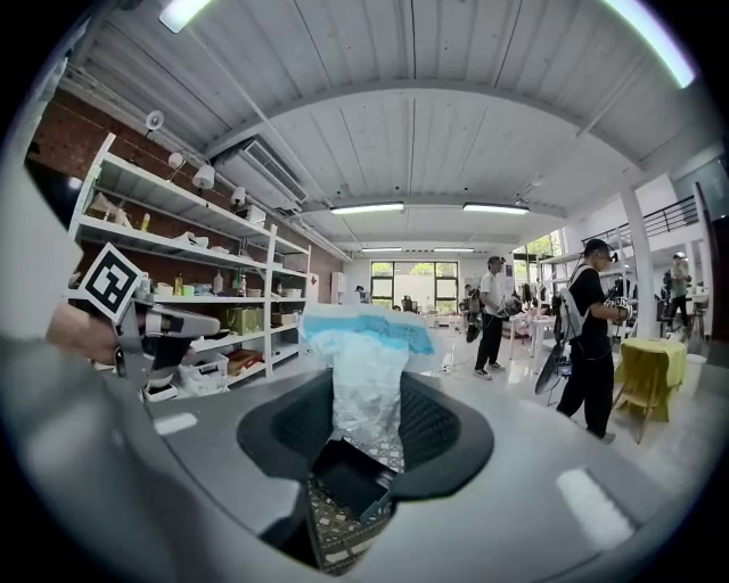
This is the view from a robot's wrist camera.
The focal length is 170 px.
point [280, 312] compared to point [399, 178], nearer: point [399, 178]
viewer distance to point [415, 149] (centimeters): 176
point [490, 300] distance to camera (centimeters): 207
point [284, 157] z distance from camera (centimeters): 186
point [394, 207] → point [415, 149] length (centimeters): 93
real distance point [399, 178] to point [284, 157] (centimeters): 169
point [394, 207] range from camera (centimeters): 255
